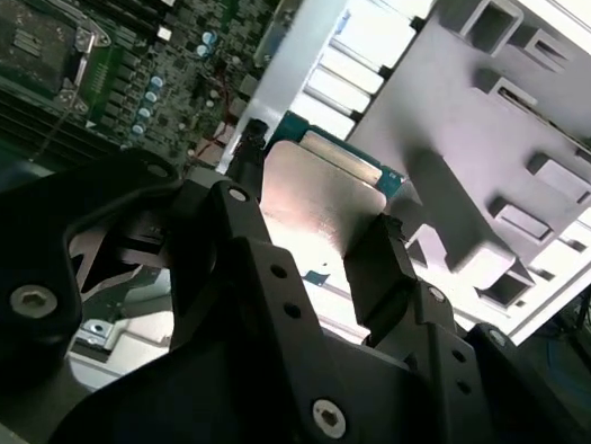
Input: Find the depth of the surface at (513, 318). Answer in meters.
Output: 0.476
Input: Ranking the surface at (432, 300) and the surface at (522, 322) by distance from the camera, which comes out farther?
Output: surface at (522, 322)
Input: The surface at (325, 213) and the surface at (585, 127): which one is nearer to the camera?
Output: surface at (325, 213)
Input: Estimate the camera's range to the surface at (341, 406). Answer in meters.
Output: 0.064
